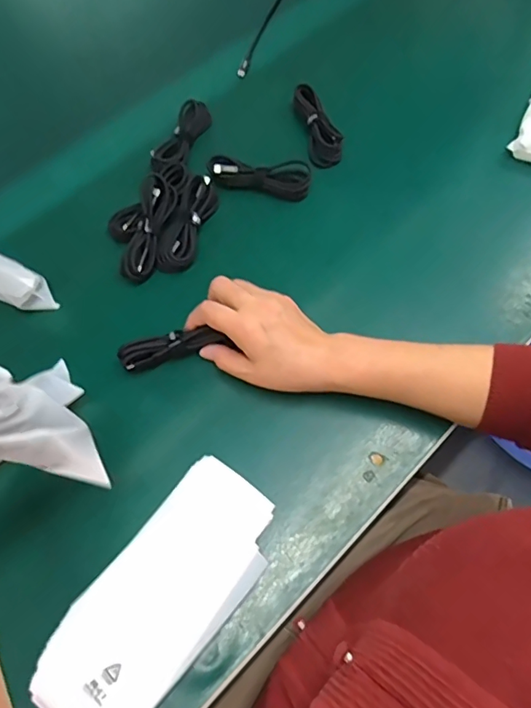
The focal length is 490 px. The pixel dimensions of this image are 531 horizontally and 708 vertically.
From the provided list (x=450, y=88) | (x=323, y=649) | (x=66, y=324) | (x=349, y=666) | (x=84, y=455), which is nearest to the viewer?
(x=349, y=666)

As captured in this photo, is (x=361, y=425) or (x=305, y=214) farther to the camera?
(x=305, y=214)

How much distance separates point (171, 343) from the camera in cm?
44.3

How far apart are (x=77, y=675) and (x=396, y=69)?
769 millimetres

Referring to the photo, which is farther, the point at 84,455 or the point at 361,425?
the point at 361,425

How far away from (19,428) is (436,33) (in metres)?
0.757

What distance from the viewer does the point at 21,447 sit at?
0.289m

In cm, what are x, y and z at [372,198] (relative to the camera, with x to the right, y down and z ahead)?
(12.0, -17.5, 55.6)

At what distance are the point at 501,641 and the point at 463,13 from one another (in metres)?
0.806

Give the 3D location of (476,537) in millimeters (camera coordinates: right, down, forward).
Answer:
(112, 98, 259)

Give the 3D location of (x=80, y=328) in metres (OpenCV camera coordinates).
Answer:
(-0.184, -0.025, 0.491)

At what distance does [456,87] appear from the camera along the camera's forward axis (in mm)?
667

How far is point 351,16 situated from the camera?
70.4 centimetres

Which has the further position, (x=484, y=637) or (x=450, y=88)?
(x=450, y=88)

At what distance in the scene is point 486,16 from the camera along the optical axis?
2.321 ft

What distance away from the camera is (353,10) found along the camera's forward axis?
2.326ft

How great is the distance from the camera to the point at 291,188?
0.545 meters

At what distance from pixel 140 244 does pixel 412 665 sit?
0.419 metres

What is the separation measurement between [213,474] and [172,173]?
0.330 meters

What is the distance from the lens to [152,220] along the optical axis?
49.7 centimetres

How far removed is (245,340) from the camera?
16.22 inches

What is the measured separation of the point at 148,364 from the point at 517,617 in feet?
1.112

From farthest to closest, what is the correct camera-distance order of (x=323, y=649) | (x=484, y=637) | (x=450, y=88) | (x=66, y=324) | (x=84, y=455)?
(x=450, y=88)
(x=66, y=324)
(x=323, y=649)
(x=84, y=455)
(x=484, y=637)
